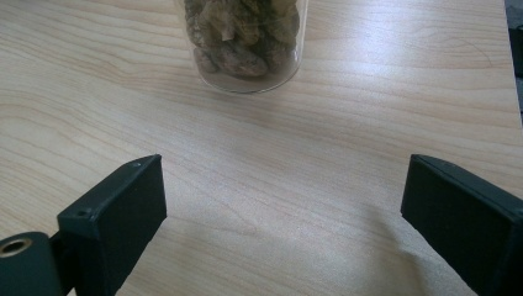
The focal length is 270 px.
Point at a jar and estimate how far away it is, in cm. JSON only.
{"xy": [246, 33], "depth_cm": 11.8}
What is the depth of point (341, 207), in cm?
11.1
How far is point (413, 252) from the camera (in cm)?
10.0
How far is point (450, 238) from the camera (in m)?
0.07
